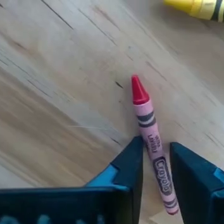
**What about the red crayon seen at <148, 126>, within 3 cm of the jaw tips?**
yes

